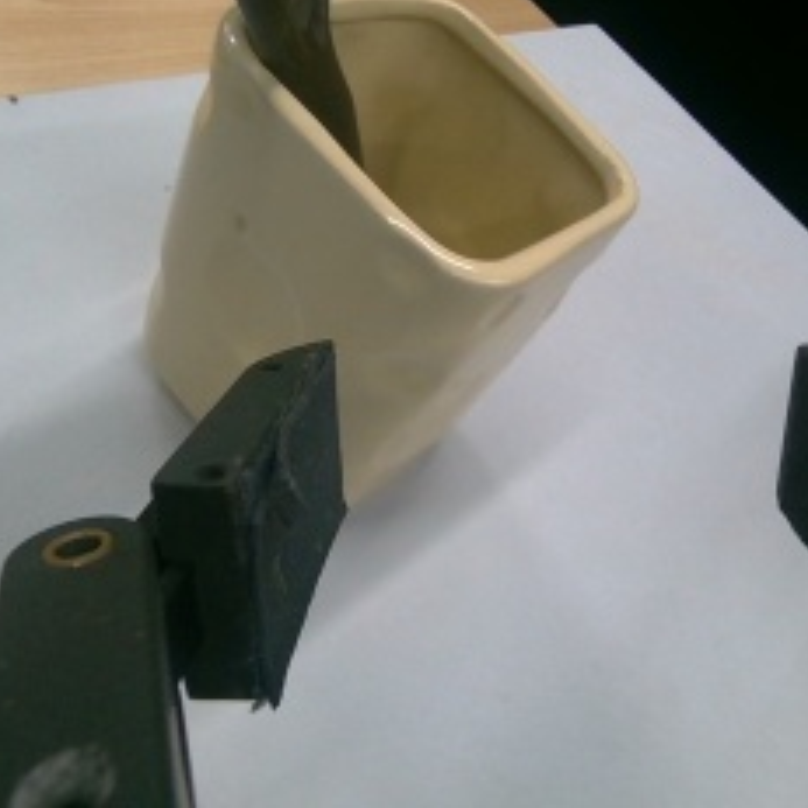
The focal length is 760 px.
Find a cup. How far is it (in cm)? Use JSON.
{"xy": [410, 257], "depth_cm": 13.9}
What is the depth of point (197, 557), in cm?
7.1
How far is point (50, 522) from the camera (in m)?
0.186
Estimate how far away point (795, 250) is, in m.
0.471
